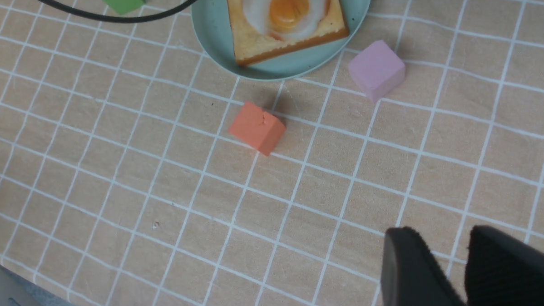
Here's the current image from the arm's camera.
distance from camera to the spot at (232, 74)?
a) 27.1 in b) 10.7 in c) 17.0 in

c)

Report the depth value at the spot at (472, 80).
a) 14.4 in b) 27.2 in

a)

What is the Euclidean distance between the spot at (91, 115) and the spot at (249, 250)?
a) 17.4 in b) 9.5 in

b)

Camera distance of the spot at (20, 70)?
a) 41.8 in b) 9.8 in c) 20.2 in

c)

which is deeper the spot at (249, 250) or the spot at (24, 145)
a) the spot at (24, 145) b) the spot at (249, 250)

a)

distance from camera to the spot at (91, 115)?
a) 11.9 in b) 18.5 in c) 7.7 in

b)

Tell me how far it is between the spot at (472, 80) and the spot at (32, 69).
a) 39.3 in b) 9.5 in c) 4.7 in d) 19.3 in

d)

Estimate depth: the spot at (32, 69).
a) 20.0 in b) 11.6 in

a)

